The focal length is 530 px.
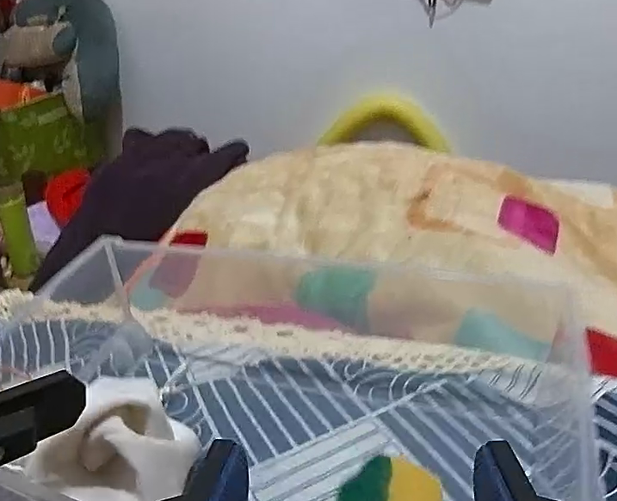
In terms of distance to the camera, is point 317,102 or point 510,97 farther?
point 317,102

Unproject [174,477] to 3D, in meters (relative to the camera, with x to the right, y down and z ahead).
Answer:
(-0.051, 0.081, 0.179)

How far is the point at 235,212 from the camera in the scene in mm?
702

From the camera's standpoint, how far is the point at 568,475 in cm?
15.2

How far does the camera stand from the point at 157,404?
0.187 metres

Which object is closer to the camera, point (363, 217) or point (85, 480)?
point (85, 480)

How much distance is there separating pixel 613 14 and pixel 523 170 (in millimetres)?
528

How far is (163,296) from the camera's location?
0.989 feet

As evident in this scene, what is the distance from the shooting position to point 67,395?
0.140 m

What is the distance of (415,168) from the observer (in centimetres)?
74.9

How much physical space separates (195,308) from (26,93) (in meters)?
1.482

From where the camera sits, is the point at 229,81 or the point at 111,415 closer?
the point at 111,415

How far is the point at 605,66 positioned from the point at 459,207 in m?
0.911

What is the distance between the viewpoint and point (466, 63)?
4.418 ft

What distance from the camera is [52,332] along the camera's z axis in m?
0.251

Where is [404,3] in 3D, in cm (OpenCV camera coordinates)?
(24.4, -68.2, 132.6)

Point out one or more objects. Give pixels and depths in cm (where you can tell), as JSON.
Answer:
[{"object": "white sock", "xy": [114, 435], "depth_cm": 17.4}, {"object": "clear plastic bin", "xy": [570, 374]}]

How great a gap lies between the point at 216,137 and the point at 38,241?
0.801 m
